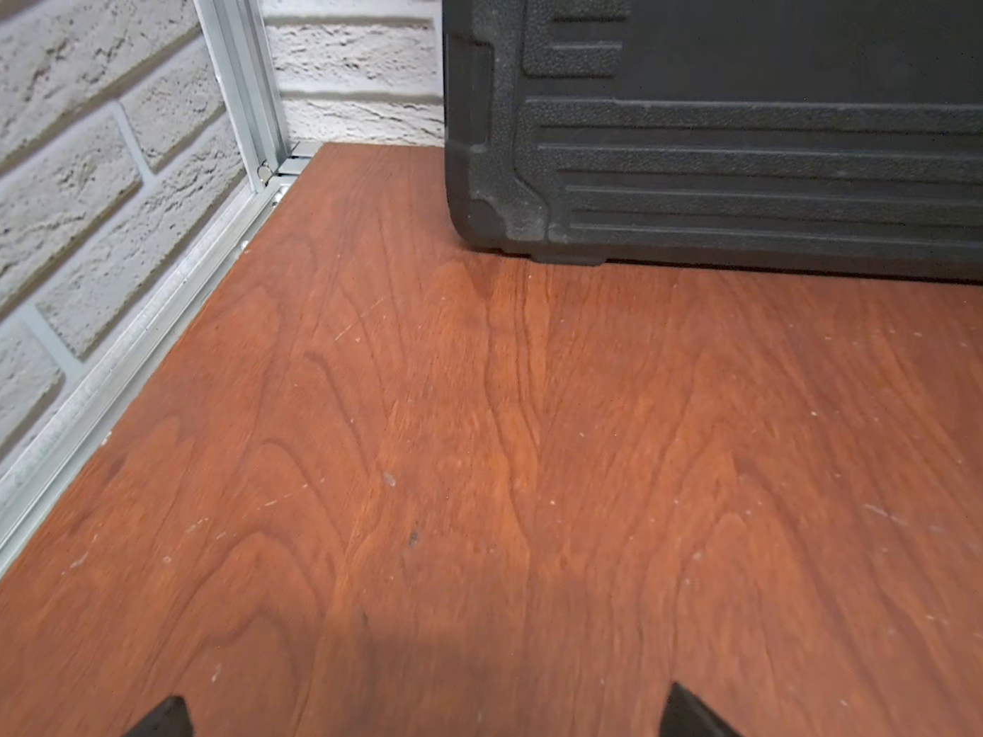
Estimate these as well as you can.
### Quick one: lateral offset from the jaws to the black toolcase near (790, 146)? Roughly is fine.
Right by 15 cm

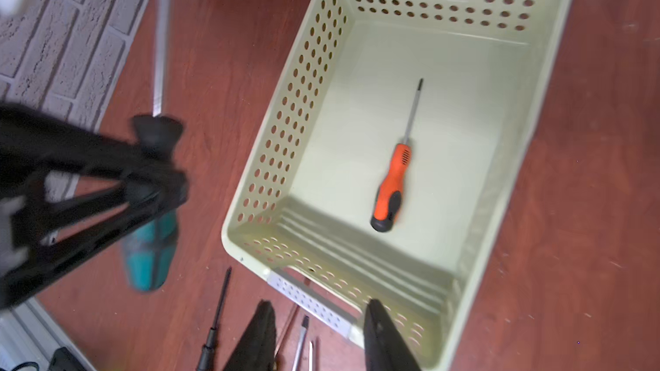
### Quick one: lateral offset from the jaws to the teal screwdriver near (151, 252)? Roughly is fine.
Left by 10 cm

